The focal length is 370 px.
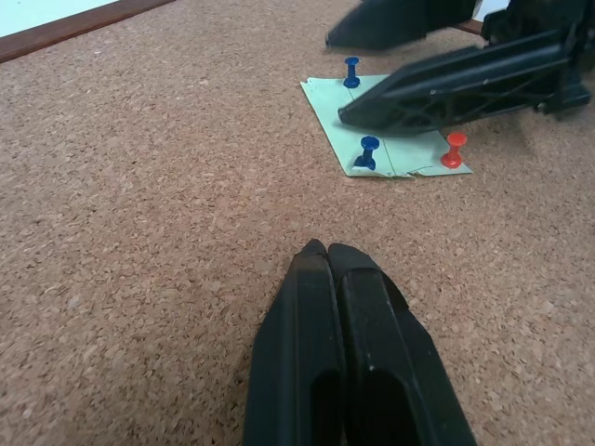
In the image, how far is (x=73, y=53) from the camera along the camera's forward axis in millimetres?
173

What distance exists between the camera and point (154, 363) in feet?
0.279

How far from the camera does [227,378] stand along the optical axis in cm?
8.4

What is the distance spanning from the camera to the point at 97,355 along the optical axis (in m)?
0.085

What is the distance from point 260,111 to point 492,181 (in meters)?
0.096

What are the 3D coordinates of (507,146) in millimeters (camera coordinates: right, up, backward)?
(90, 35, -155)

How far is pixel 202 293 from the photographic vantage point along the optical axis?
98 mm

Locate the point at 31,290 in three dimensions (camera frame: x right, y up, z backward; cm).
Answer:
(-6.9, -1.6, -9.4)

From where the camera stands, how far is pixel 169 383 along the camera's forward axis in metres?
0.083

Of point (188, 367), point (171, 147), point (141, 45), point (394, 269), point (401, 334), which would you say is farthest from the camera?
point (141, 45)

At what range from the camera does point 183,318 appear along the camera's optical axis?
0.304ft

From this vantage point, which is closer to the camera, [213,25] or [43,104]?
[43,104]

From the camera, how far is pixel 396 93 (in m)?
0.131

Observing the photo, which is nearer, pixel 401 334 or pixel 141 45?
pixel 401 334

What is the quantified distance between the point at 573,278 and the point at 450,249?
0.126 ft

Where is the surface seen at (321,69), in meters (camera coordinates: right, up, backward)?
(0.012, 0.080, -0.184)

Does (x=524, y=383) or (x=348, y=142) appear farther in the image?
(x=348, y=142)

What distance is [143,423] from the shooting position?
0.077 metres

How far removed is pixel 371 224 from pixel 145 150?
8.5cm

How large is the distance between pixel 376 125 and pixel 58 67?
145mm

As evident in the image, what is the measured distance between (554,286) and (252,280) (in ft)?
0.297

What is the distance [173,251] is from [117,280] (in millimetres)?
16

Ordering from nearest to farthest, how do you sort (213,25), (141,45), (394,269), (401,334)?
(401,334), (394,269), (141,45), (213,25)
